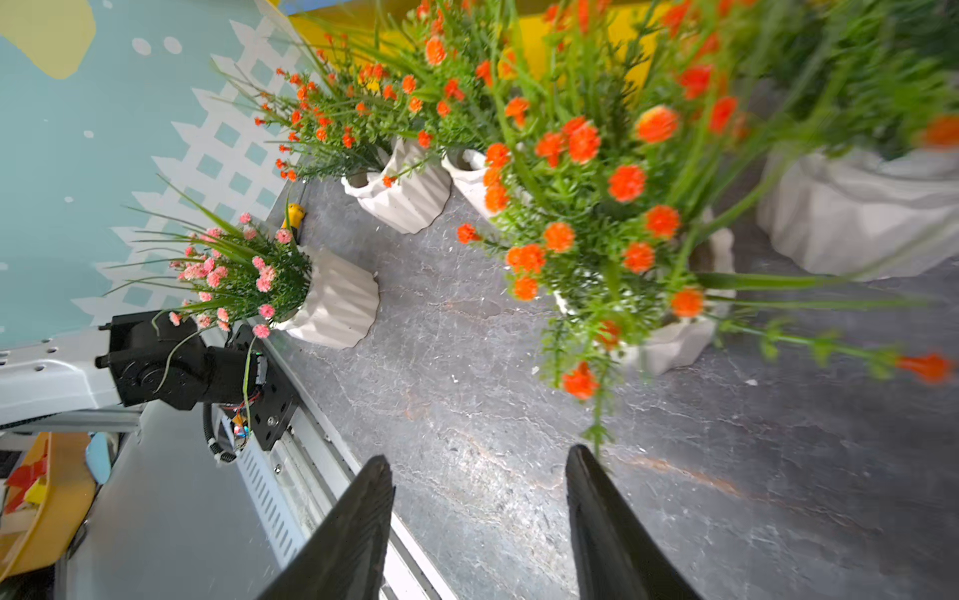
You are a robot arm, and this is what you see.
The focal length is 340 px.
How far is the white ribbed pot seen at (847, 211) beyond where the jaws currently end, along the gripper axis? Tell me briefly.
It's 83 mm.
Would you need to slide right to line up with the white ribbed pot seen at (847, 211)? Reply YES or NO.
YES
Where is the white ribbed pot seen at (847, 211) vertically relative to where my hand is pointing, in the wrist camera image? Tell me briefly.
Approximately 51 mm up.
